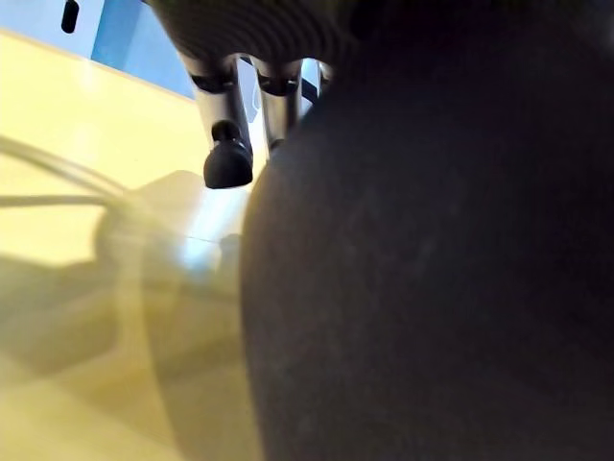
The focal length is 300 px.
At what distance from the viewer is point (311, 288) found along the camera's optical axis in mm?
77

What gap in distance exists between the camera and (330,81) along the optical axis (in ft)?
0.26

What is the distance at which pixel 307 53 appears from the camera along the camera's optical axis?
0.08 metres

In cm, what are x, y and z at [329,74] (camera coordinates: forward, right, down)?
(7.9, 0.4, -4.6)

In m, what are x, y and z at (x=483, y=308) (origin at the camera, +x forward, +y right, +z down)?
(0.049, 0.028, 0.010)

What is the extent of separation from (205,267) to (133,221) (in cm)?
4.1

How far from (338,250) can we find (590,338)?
0.145ft

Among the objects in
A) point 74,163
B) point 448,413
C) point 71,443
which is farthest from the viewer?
point 74,163

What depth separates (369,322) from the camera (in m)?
0.06

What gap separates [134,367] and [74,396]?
0.02 metres

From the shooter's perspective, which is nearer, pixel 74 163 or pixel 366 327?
pixel 366 327

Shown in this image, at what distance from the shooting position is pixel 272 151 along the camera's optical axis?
104mm

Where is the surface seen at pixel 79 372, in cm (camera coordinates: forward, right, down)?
(8.7, -6.7, 3.6)

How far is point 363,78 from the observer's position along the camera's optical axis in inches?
2.57

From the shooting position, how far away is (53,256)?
0.361ft

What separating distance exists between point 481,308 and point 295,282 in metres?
0.05

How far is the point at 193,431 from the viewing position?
0.09 metres

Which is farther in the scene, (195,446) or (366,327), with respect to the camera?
(195,446)

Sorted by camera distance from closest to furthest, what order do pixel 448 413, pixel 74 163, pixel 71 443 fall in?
pixel 448 413 → pixel 71 443 → pixel 74 163

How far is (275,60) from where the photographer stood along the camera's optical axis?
81mm

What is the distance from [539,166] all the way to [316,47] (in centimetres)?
6.0

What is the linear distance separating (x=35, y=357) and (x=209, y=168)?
7.9cm

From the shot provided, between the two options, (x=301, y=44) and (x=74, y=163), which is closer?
(x=301, y=44)
